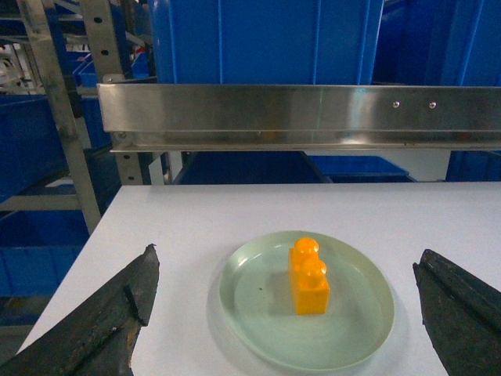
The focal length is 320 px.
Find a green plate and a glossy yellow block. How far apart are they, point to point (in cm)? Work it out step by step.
Green plate: at (331, 341), depth ≈ 29.4 cm
Glossy yellow block: at (310, 289), depth ≈ 30.0 cm
Difference in the image plane ≈ 5.1 cm
Depth difference = 30.0 - 29.4 = 0.6 cm
Distance = √(difference in the image plane² + depth difference²) = √(5.1² + 0.6²) = 5.1 cm
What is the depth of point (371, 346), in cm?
28.2
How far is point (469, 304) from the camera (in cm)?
7.9
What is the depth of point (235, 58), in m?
0.43
